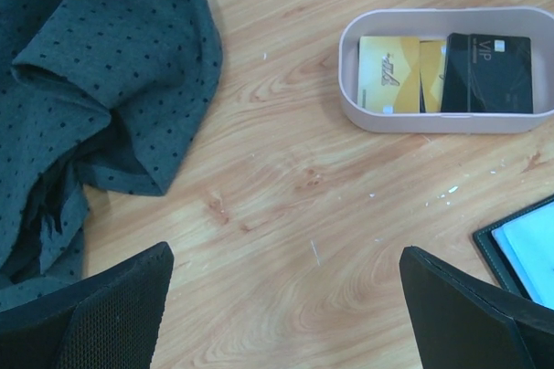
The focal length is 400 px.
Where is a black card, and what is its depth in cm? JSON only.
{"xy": [486, 88], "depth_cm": 34.5}
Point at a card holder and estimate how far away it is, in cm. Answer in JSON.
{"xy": [550, 253], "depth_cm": 31.4}
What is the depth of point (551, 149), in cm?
34.3
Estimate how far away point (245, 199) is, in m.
0.36
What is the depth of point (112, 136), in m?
0.37
